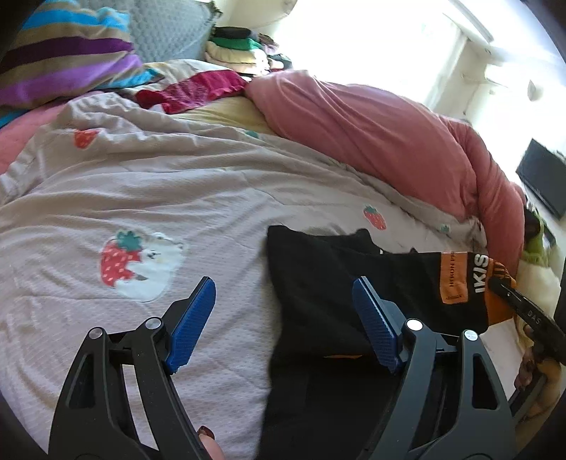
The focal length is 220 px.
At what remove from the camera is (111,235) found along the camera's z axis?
0.609 feet

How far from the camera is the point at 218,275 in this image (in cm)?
20.7

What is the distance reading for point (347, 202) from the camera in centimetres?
42.7

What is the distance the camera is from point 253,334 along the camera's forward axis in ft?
0.564

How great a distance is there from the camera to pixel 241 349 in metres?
0.156

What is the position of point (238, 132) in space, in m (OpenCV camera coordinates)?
(-0.095, -0.202, 0.435)

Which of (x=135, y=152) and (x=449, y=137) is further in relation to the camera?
(x=449, y=137)

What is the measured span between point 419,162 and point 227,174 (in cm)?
46.2

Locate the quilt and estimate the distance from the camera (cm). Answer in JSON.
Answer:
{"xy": [148, 198], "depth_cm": 23.8}

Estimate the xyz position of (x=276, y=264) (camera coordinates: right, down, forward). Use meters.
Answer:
(-0.007, 0.041, 0.228)

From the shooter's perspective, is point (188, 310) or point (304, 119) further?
point (304, 119)

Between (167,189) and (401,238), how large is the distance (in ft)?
1.422

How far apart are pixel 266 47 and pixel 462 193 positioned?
6.421ft

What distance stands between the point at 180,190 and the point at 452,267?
0.380 meters

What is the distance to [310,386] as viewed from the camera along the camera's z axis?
0.143 m

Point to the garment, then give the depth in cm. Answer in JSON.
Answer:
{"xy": [318, 268], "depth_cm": 23.1}

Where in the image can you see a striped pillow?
[63, 52]

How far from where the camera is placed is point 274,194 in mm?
349

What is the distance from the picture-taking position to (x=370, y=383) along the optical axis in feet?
0.511

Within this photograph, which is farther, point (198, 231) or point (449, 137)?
point (449, 137)
